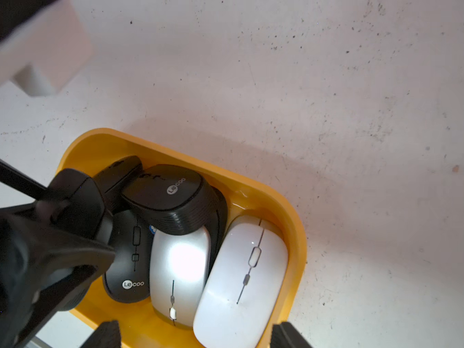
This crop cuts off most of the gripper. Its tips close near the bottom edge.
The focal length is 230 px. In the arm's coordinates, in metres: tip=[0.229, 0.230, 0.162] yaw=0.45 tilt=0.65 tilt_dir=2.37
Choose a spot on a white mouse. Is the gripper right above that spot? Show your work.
White mouse: pixel (246, 277)
Where the gripper would land: (233, 287)
Offset right in the image: about 0.012 m
Offset up in the image: about 0.008 m
Image right, in the arm's axes = (cos(yaw), sin(yaw)) = (cos(0.45), sin(0.45)) = (0.900, 0.435)
Image up, in the arm's axes = (-sin(yaw), cos(yaw)) = (-0.435, 0.900)
Move = offset right * image right + offset up * image up = 0.012 * (0.900, 0.435) + 0.008 * (-0.435, 0.900) = (0.007, 0.012) m
Target = tip + move = (0.229, 0.230) + (0.007, 0.012) = (0.236, 0.242) m
Length of the move = sqrt(0.007^2 + 0.012^2) = 0.014 m
Lined up (within 0.02 m)? 0.014 < 0.02, so yes
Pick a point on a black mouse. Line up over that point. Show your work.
Black mouse: pixel (132, 237)
Where the gripper would land: (233, 287)
Offset right in the image: about -0.099 m
Offset up in the image: about 0.038 m
Image right, in the arm's axes = (cos(yaw), sin(yaw)) = (cos(0.45), sin(0.45)) = (0.900, 0.435)
Image up, in the arm's axes = (-sin(yaw), cos(yaw)) = (-0.435, 0.900)
Move = offset right * image right + offset up * image up = -0.099 * (0.900, 0.435) + 0.038 * (-0.435, 0.900) = (-0.106, -0.009) m
Target = tip + move = (0.229, 0.230) + (-0.106, -0.009) = (0.123, 0.221) m
Length of the move = sqrt((-0.106)^2 + (-0.009)^2) = 0.106 m
Lined up before moving (within 0.02 m)? 0.106 >= 0.02, so no
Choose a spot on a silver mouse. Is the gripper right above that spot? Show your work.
Silver mouse: pixel (180, 253)
Where the gripper would land: (233, 287)
Offset right in the image: about -0.048 m
Offset up in the image: about 0.025 m
Image right, in the arm's axes = (cos(yaw), sin(yaw)) = (cos(0.45), sin(0.45)) = (0.900, 0.435)
Image up, in the arm's axes = (-sin(yaw), cos(yaw)) = (-0.435, 0.900)
Move = offset right * image right + offset up * image up = -0.048 * (0.900, 0.435) + 0.025 * (-0.435, 0.900) = (-0.054, 0.002) m
Target = tip + move = (0.229, 0.230) + (-0.054, 0.002) = (0.175, 0.232) m
Length of the move = sqrt((-0.054)^2 + 0.002^2) = 0.054 m
Lined up (within 0.02 m)? 0.054 >= 0.02, so no
